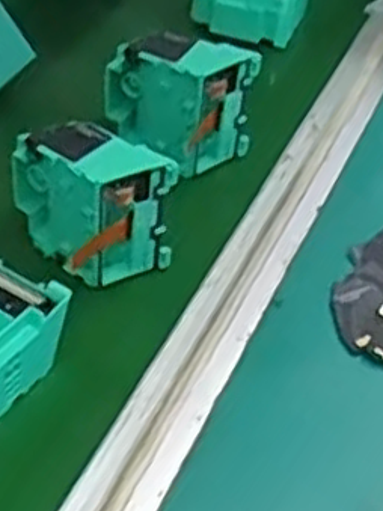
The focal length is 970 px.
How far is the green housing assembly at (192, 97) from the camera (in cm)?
56.7
